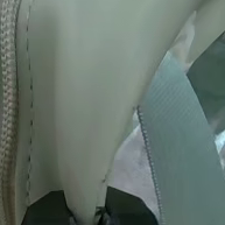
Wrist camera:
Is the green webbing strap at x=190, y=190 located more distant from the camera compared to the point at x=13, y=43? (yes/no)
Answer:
yes
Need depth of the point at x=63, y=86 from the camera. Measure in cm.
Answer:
About 9.5 cm.
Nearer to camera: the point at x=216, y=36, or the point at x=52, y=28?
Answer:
I'd say the point at x=52, y=28.
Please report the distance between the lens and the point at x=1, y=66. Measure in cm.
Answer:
Roughly 9.8 cm.
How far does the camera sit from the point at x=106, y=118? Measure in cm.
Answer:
It's about 8.9 cm away.
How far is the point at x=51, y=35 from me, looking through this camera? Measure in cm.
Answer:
Somewhere near 9.7 cm.
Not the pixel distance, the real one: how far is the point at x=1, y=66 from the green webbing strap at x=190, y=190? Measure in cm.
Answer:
Somewhere around 6.0 cm.
